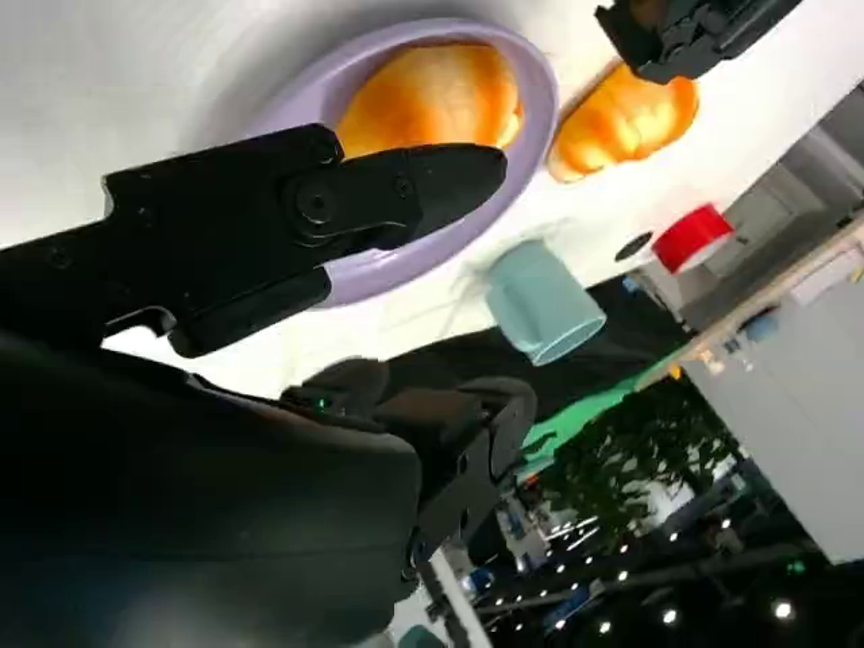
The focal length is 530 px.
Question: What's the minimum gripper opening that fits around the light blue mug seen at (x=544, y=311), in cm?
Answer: 8.2 cm

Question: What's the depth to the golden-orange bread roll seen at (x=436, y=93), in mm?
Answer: 219 mm

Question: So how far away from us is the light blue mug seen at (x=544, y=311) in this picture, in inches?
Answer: 18.1 in

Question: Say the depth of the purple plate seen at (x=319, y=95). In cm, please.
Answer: 21.1 cm

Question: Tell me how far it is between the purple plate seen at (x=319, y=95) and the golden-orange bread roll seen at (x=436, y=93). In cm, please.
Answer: 4.8 cm

